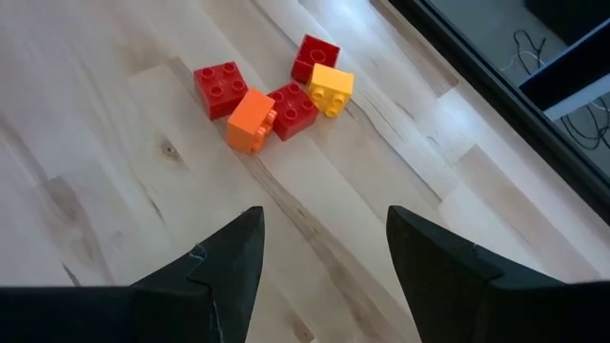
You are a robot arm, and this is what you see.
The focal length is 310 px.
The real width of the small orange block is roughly 2.6 centimetres.
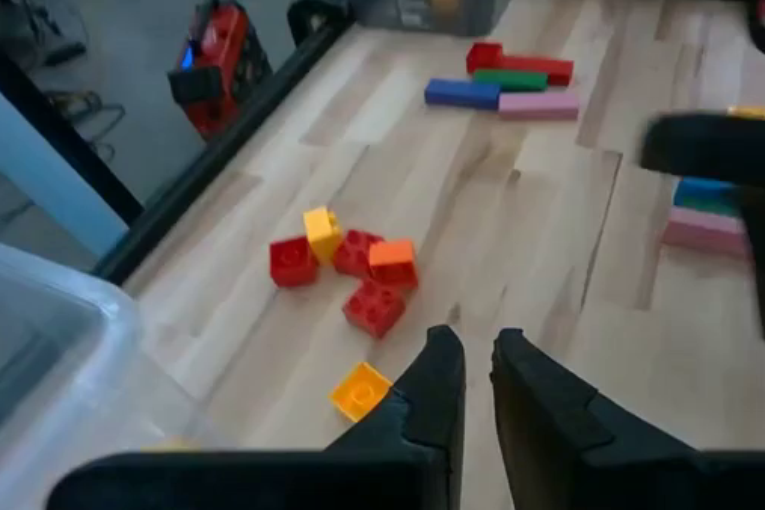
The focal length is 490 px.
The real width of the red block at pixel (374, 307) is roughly 3.6 centimetres.
